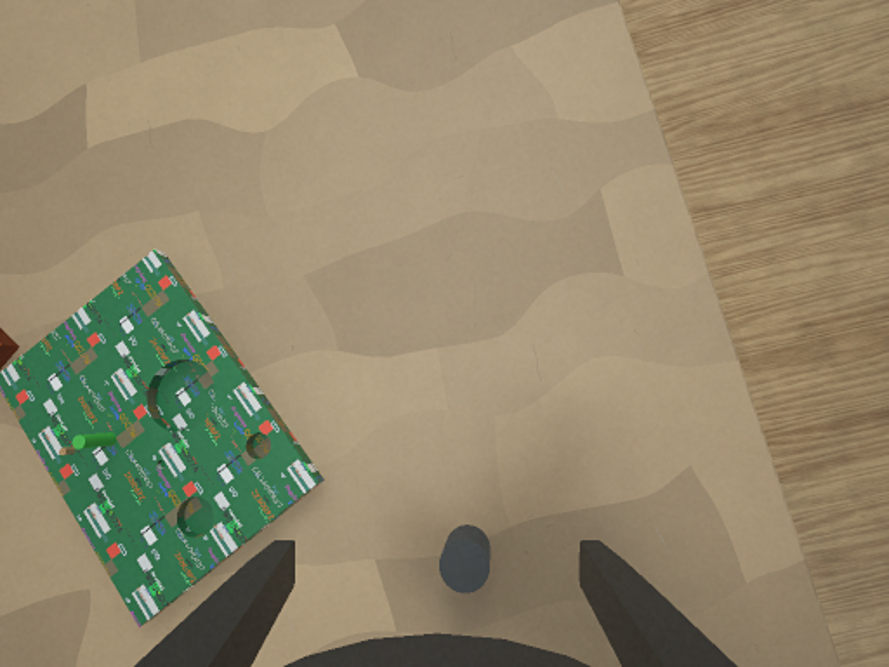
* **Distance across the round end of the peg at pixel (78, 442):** 0.3 in
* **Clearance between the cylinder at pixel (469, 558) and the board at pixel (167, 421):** 3.1 in
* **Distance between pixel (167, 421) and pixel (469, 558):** 7.9 in
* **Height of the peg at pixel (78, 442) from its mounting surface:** 0.9 in
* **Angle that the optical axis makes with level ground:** 80 degrees
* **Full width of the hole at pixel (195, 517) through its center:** 0.9 in
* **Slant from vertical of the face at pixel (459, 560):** 90 degrees
